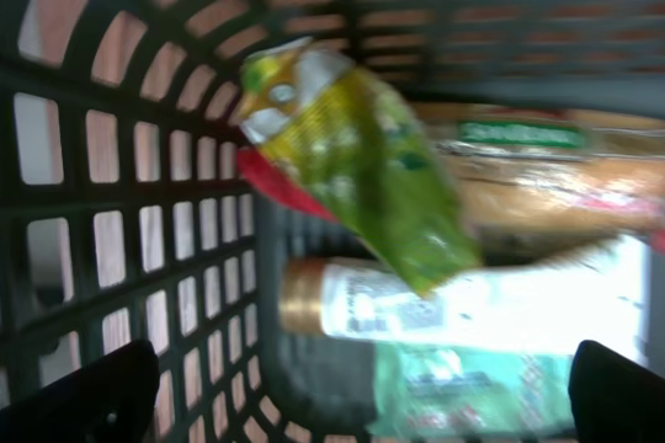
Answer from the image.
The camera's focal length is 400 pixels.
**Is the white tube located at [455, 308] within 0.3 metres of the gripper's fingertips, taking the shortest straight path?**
Yes

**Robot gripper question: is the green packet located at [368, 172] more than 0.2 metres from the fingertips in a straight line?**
No

